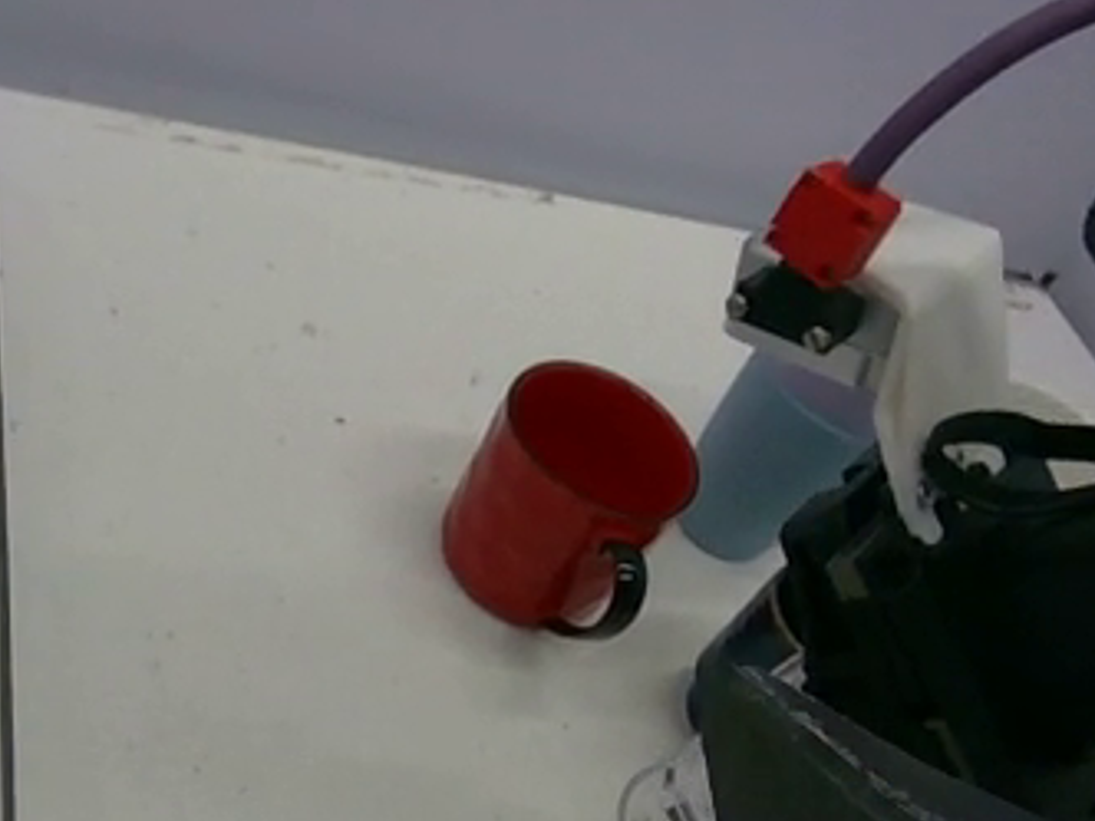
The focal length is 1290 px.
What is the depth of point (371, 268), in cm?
69.2
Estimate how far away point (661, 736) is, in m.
0.557
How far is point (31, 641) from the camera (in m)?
0.477
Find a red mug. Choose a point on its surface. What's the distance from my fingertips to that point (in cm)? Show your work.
Where the fingertips would meet: pixel (315, 767), depth ≈ 14.8 cm
Red mug: pixel (588, 525), depth ≈ 51.0 cm
Forward = object depth - fingertip depth = 51.0 - 14.8 = 36.2 cm
Right of the fingertips ≈ 8.8 cm
Down from the fingertips ≈ -3.6 cm
Total distance = √(forward² + right² + down²) = √(36.2² + 8.8² + (-3.6)²) = 37.4 cm
